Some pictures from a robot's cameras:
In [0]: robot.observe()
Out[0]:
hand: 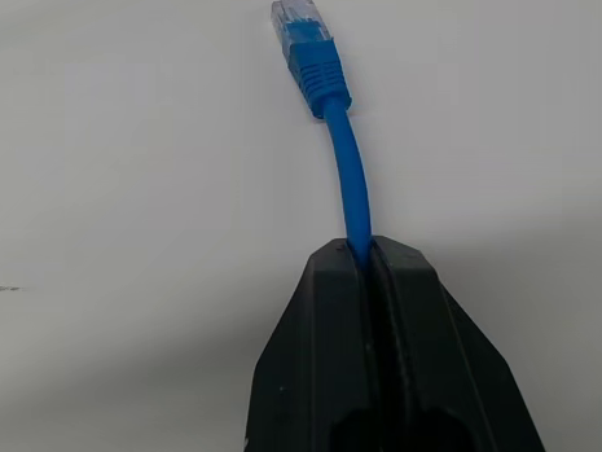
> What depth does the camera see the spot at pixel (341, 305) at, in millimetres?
72 millimeters
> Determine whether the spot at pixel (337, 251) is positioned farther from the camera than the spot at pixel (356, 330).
yes
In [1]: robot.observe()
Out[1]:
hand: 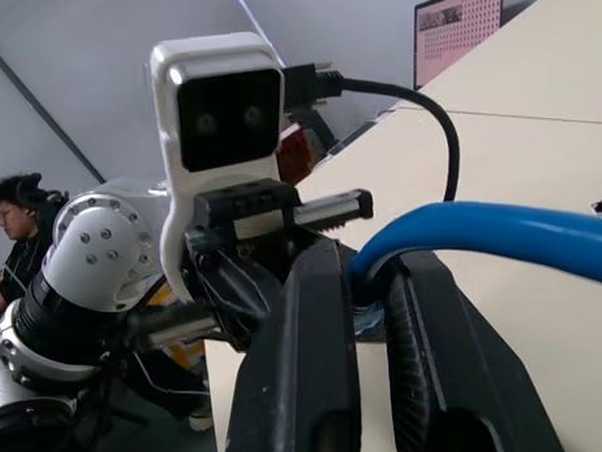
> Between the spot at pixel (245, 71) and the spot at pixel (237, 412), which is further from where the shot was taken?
the spot at pixel (245, 71)
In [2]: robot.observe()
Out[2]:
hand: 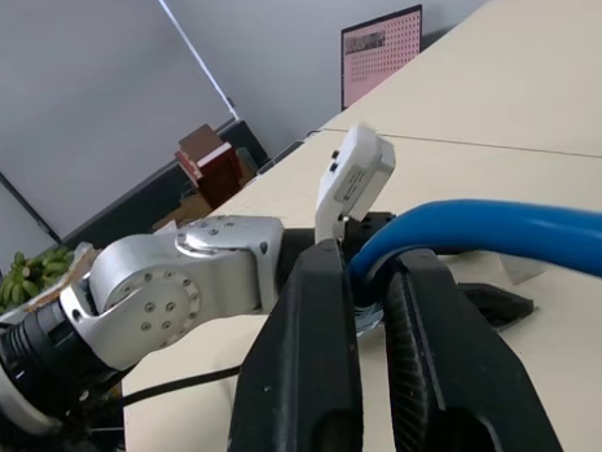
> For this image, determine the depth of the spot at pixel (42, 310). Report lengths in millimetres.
294 millimeters
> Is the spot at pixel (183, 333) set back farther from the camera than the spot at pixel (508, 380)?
yes
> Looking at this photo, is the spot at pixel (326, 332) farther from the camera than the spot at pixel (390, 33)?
no
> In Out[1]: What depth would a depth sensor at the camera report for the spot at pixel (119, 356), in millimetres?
306 millimeters
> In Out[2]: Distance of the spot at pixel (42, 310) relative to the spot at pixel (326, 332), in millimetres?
273 millimeters
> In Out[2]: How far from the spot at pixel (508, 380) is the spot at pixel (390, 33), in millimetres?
1082 millimeters
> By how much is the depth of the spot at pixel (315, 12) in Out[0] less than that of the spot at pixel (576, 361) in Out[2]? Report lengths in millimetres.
109 millimeters
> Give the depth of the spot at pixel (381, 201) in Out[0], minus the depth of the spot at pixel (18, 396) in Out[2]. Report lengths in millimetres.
-167 millimeters
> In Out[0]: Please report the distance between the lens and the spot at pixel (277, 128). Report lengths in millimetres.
124 millimeters
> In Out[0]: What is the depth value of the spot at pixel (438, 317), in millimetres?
70 millimeters
